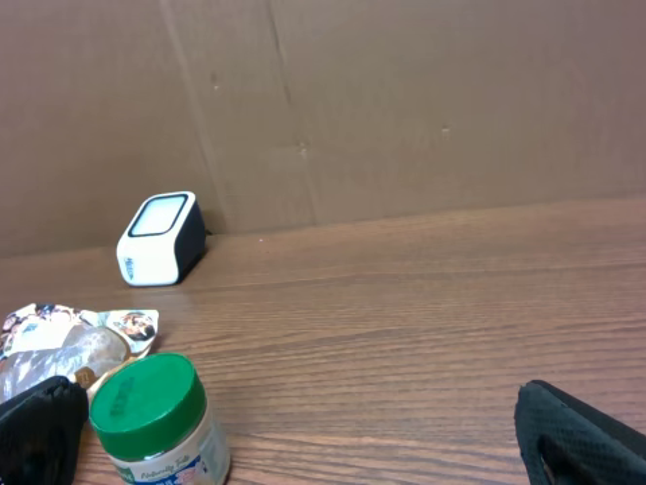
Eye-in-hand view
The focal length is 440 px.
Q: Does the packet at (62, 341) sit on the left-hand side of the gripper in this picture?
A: Yep.
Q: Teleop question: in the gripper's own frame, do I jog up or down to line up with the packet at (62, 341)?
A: Down.
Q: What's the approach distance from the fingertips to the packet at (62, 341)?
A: 9.9 inches.
